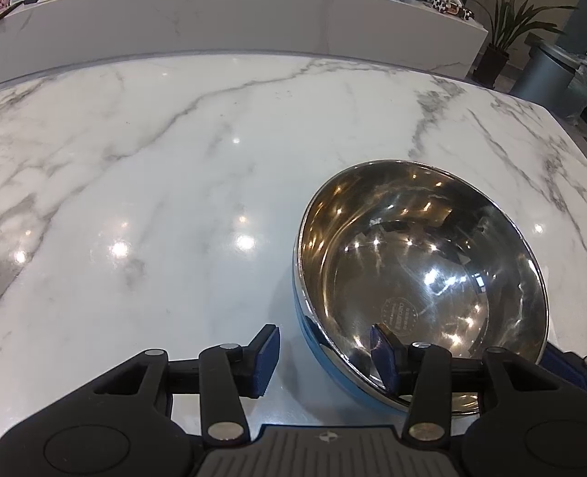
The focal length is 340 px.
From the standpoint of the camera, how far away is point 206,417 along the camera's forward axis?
66 mm

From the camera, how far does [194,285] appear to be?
7.54 inches

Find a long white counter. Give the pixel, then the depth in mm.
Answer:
(227, 19), 1054 mm

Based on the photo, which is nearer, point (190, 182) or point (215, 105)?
point (190, 182)

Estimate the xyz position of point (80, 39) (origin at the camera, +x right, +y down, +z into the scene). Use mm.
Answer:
(-825, -752, 944)

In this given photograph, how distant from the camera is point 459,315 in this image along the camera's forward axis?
0.575ft

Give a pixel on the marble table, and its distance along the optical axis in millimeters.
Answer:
(136, 174), 233 millimeters

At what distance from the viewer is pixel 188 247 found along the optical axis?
205mm

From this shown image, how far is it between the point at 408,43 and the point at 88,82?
132.3 centimetres

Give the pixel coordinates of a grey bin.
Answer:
[549,74]

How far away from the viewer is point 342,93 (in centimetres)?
33.7

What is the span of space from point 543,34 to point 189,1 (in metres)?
1.887

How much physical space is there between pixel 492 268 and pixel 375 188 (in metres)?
0.087

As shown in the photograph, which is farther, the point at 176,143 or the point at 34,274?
the point at 176,143

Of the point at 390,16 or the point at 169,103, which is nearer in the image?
the point at 169,103

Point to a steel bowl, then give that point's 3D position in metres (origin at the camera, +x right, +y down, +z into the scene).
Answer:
[420, 276], at (0.072, 0.021, 0.186)

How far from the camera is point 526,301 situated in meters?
0.154

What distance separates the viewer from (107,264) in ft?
0.621

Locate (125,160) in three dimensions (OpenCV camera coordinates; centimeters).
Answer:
(-13.1, -6.1, 23.9)

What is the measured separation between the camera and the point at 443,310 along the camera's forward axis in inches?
6.98

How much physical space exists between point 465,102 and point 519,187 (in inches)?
6.13
